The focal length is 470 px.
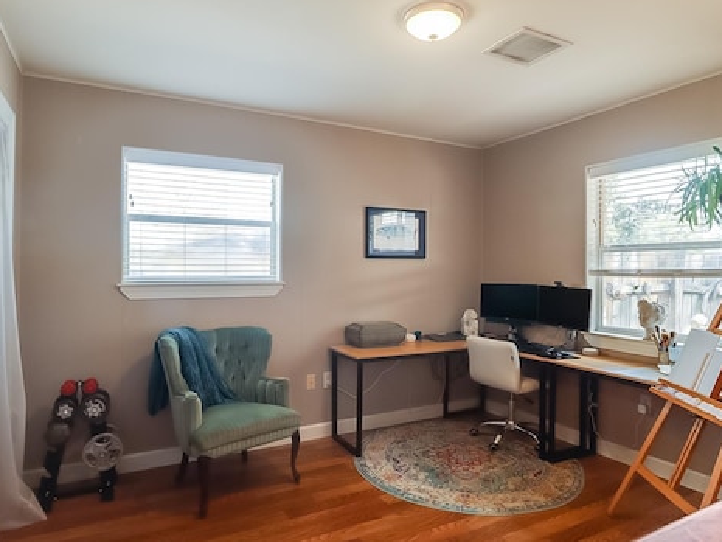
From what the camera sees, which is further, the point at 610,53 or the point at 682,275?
the point at 682,275

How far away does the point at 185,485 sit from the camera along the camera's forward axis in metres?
2.85

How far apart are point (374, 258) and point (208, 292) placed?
1.38 m

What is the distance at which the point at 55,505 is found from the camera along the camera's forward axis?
2567 millimetres

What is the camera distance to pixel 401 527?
7.93 feet

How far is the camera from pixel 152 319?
3.10 metres

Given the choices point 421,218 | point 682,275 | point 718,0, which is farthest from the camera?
point 421,218

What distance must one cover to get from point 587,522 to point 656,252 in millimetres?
1794

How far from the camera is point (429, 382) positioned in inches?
165

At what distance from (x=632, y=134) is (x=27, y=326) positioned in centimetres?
406

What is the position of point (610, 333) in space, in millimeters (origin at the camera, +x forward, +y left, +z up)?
(3431, -1817, -452)

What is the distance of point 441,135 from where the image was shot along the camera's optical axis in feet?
13.5

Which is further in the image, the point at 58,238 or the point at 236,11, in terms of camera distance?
the point at 58,238

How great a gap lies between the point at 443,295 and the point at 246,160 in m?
2.08

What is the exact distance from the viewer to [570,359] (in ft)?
10.6

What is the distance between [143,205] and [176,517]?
193 centimetres

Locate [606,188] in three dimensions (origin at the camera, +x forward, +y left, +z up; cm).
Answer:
(348, -180, 60)

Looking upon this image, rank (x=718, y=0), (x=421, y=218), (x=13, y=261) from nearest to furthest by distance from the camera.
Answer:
1. (x=718, y=0)
2. (x=13, y=261)
3. (x=421, y=218)

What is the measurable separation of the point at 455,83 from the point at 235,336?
219cm

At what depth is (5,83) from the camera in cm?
234

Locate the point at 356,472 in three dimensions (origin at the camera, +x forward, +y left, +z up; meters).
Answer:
(3.05, 0.03, -1.32)

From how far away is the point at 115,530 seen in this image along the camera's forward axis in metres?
2.36

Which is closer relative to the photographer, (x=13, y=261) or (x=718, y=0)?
(x=718, y=0)
